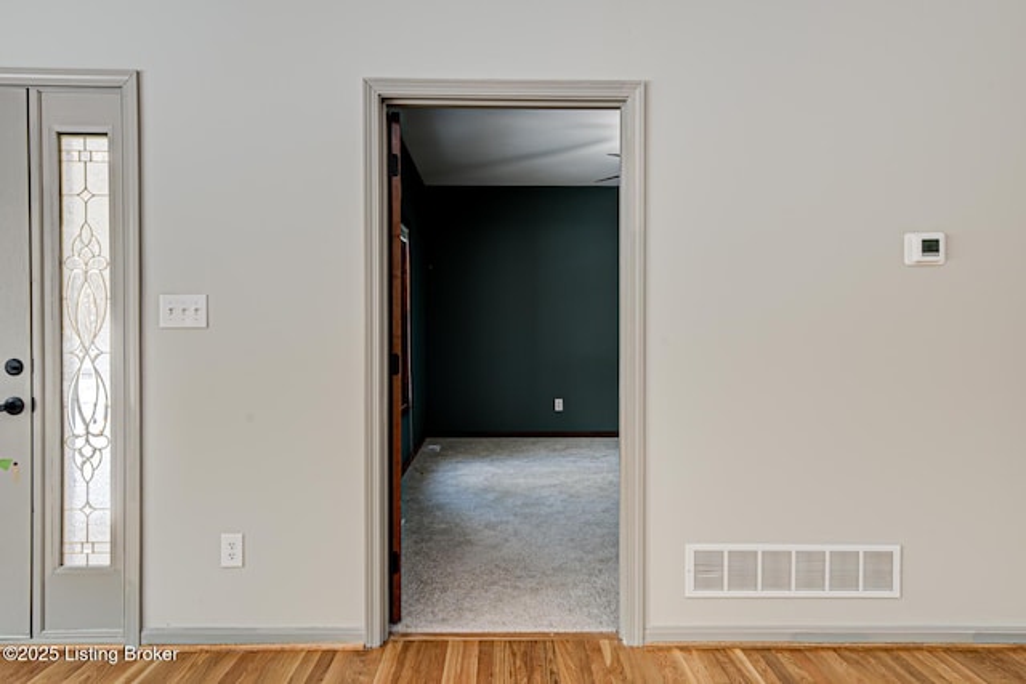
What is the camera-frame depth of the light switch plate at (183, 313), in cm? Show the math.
Opposite edges: (158, 311), (208, 311)
True size parallel to the image plane ~ 18.0 cm
Size in pixels = 208 - 158 = 50 px
Focal length ~ 620 px
Depth = focal length * true size / size in pixels = 620 * 18.0 / 50 = 223.2 cm
